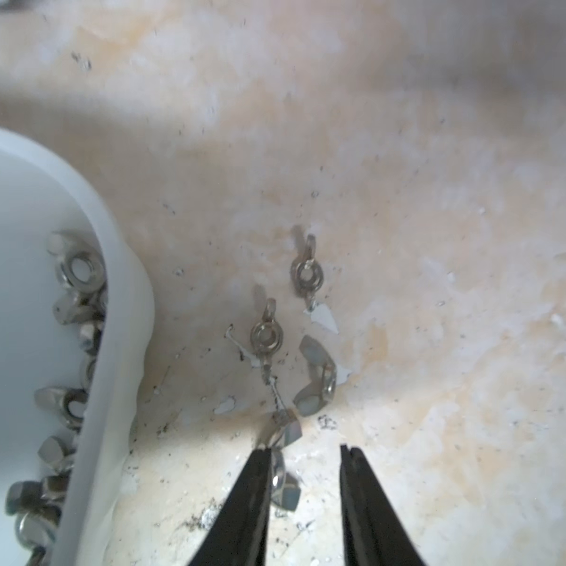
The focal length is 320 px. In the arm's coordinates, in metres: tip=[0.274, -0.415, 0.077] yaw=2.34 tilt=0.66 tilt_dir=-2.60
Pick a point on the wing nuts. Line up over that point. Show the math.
Wing nuts: at (264, 337)
Where the gripper would land: (294, 417)
Error right in the image ≈ -0.015 m
Error up in the image ≈ 0.036 m
Image right, in the arm's axes = (cos(yaw), sin(yaw)) = (cos(2.34), sin(2.34)) = (-0.696, 0.718)
Image up, in the arm's axes = (-sin(yaw), cos(yaw)) = (-0.718, -0.696)
Move = error right × image right + error up × image up = -0.015 × (-0.696, 0.718) + 0.036 × (-0.718, -0.696) = (-0.015, -0.036) m
New position = tip + move = (0.274, -0.415) + (-0.015, -0.036) = (0.259, -0.451) m
Distance to move = √((-0.015)² + (-0.036)²) = 0.039 m
Lined up to begin with (within 0.02 m)? 0.039 ≥ 0.02, so no
